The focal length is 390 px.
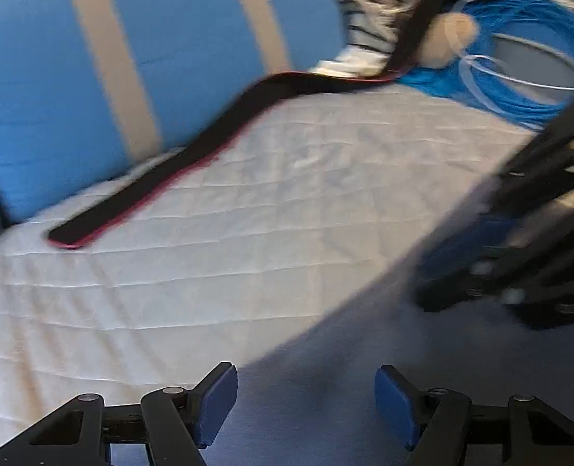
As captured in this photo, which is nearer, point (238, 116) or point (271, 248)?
point (271, 248)

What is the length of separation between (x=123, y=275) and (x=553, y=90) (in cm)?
64.4

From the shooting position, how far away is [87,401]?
9.1 centimetres

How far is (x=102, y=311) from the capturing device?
267mm

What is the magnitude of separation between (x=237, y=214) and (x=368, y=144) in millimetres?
168

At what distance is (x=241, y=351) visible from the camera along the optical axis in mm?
221

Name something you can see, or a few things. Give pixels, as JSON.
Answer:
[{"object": "pale blue garment", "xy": [359, 349]}]

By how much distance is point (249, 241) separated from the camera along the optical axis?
1.019 ft

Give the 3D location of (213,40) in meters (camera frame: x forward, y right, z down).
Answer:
(0.465, -0.098, -0.260)

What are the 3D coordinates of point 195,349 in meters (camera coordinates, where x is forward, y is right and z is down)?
(0.228, -0.058, 0.071)

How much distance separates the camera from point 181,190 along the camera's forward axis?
1.294 feet

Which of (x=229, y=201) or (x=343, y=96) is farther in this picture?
(x=343, y=96)

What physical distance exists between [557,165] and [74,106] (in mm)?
454

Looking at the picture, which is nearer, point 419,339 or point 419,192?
point 419,339

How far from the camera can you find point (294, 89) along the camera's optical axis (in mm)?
519

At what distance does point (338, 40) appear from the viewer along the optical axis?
0.588 metres

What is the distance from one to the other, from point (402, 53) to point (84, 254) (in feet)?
1.806

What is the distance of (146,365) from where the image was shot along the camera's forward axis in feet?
0.725
